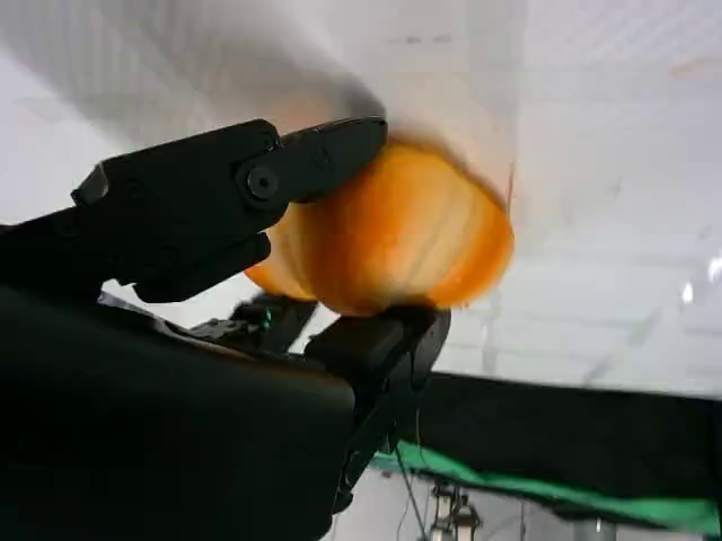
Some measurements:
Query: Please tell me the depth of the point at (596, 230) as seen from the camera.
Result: About 16.5 centimeters.
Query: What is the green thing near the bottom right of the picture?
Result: A green strip along a dark edge
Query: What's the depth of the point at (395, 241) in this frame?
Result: Its depth is about 12.3 centimeters.
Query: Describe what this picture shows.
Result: A black robot gripper is holding a rounded orange object with paler stripes over a white surface.
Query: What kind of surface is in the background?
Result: A shiny white surface
